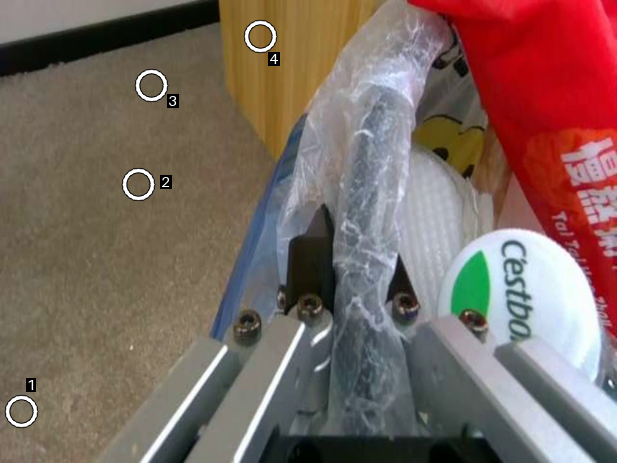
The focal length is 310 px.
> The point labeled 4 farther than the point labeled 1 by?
0.152 meters behind.
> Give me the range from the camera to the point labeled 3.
Depth: 0.700 meters.
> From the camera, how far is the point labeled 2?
It's about 0.550 meters away.
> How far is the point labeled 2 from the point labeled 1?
Around 0.292 meters, point to point.
